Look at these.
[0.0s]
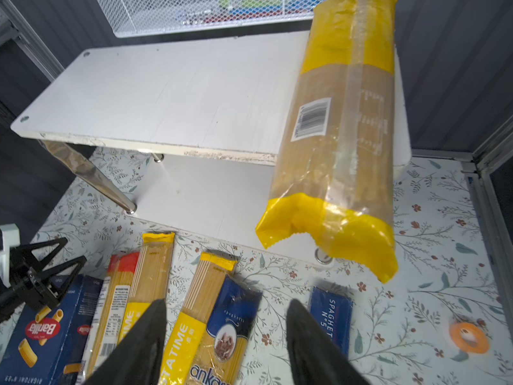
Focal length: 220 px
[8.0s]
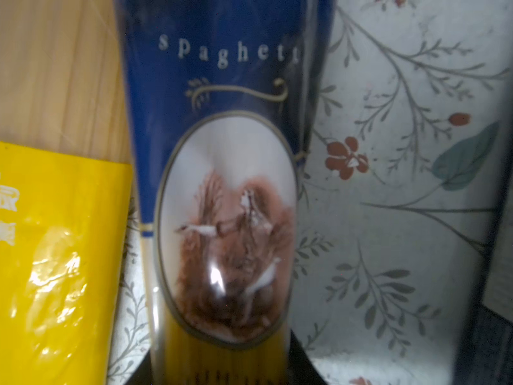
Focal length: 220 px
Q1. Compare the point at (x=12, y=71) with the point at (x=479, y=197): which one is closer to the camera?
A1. point at (x=12, y=71)

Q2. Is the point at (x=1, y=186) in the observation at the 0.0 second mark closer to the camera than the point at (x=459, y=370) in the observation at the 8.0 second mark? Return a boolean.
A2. false

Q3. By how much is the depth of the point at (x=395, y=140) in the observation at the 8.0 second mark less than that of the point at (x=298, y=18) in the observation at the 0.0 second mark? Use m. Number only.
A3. 0.208

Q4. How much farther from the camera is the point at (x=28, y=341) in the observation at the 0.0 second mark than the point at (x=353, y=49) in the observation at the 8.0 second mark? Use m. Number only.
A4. 0.277

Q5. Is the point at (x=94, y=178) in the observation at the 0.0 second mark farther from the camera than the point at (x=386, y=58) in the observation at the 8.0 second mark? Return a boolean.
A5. true

